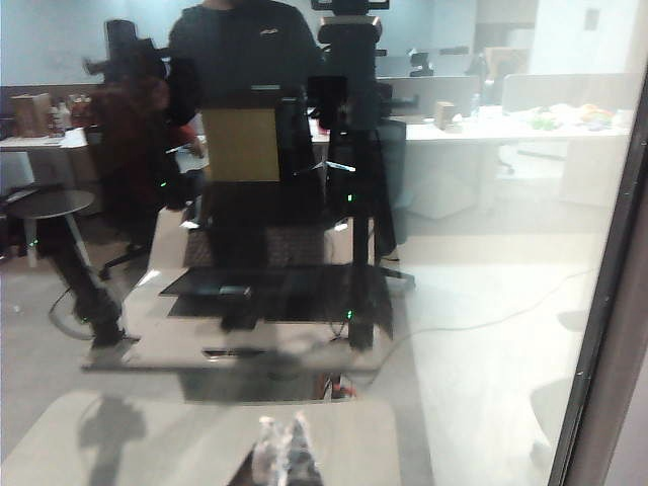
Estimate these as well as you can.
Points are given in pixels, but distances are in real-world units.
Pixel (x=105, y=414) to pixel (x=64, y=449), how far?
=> Close to 3.8 in.
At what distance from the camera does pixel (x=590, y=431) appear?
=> About 14.5 in from the camera.
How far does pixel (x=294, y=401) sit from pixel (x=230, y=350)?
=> It's about 8.2 in.
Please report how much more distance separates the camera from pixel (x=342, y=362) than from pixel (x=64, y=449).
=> 7.0 in.
